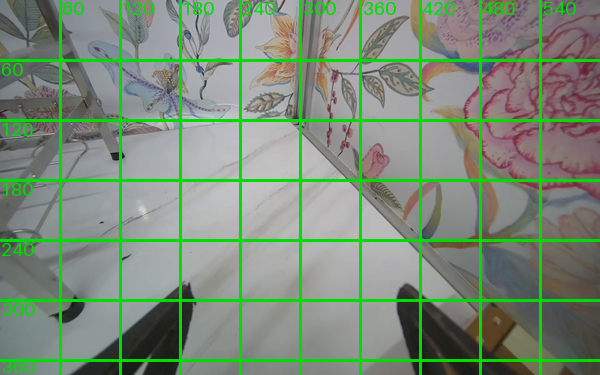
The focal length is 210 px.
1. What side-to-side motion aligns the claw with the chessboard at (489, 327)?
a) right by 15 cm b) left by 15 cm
a
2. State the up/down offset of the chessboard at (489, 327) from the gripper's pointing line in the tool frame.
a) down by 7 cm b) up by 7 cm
a
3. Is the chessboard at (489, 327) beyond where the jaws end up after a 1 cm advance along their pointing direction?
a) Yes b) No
a
